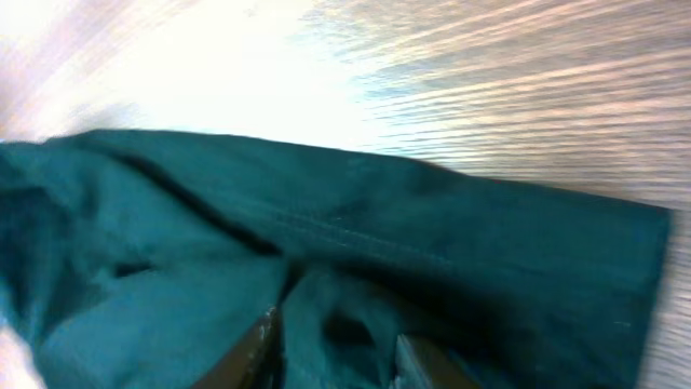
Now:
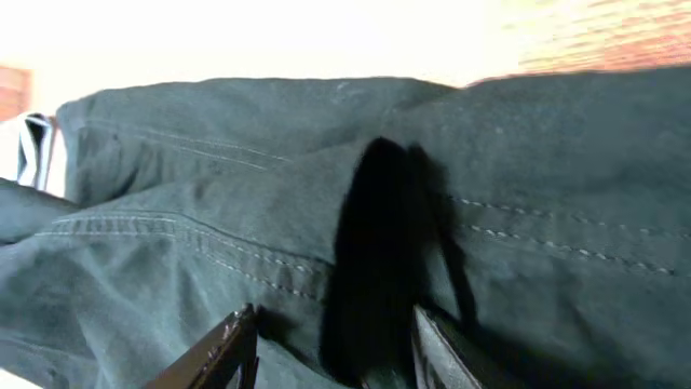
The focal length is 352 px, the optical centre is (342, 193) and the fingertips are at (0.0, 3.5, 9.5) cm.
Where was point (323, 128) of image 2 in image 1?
[336, 196]
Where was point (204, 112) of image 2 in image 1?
[218, 169]
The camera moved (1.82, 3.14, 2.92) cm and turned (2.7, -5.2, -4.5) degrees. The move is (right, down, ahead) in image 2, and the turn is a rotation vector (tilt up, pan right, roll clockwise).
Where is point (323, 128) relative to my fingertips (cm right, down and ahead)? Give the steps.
Same point in image 1: (336, 196)
Lens distortion: small
With the camera's turn undone = (336, 196) rotated by (-2.7, 5.2, 4.5) degrees = (367, 213)
Shift in y = 213 - 128 = 85 px
Pixels from centre = 213 - 193 = 20 px
Depth = (focal length * move down - pixels from centre * move ahead) / shift = (352 * 3.14 - 20 * 2.92) / 85 = (1105.28 - 58.4) / 85 = 1046.88 / 85 = 12.3 cm
Right of the camera = (x - centre x) * depth / focal length = (323 - 342) * 12.3 / 352 = -0.7 cm
Down from the camera = (y - centre y) * depth / focal length = (128 - 193) * 12.3 / 352 = -2.3 cm
From the fingertips = (right, down, depth) - fingertips = (-0.7, -2.3, 12.3) - (0.0, 3.5, 9.5) = (-0.7, -5.8, 2.8) cm
Between the fingers? no
